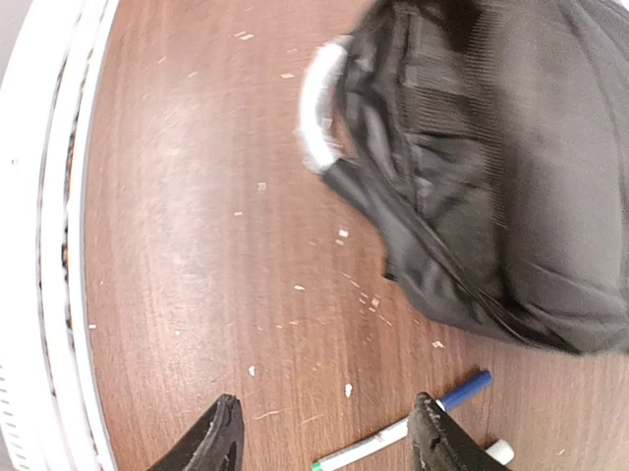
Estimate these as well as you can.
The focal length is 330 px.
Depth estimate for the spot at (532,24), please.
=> It's about 3.4 inches away.
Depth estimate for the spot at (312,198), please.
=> It's about 8.5 inches away.
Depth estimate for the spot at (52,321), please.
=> It's about 7.5 inches away.
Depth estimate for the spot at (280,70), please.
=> It's about 8.8 inches away.
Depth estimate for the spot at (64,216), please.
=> It's about 7.8 inches away.
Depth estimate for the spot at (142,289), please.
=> It's about 7.9 inches away.
